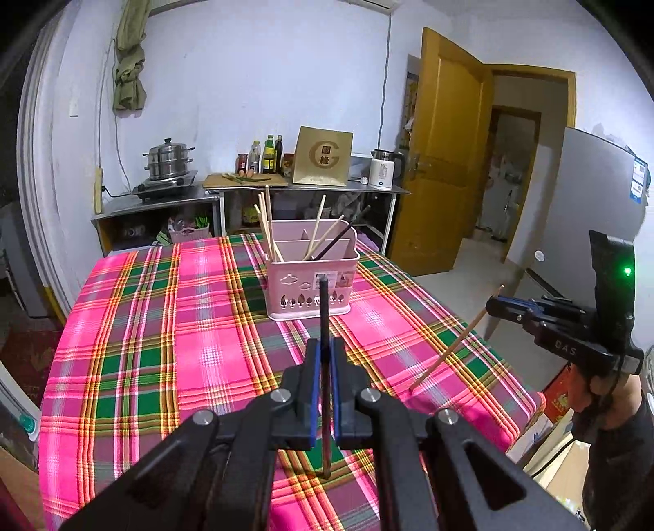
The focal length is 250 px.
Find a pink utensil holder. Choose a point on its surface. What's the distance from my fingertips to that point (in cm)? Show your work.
Where the fingertips would meet: at (323, 346), depth ≈ 13.1 cm
Pink utensil holder: at (291, 292), depth ≈ 39.2 cm
Forward = object depth - fingertip depth = 39.2 - 13.1 = 26.1 cm
Right of the fingertips ≈ -5.0 cm
Down from the fingertips ≈ -1.7 cm
Straight-line distance = √(forward² + right² + down²) = √(26.1² + (-5.0)² + (-1.7)²) = 26.6 cm
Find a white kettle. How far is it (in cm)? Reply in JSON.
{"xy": [382, 164], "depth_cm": 130.3}
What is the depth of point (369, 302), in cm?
47.6
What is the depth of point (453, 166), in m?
1.55
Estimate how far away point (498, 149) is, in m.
2.64
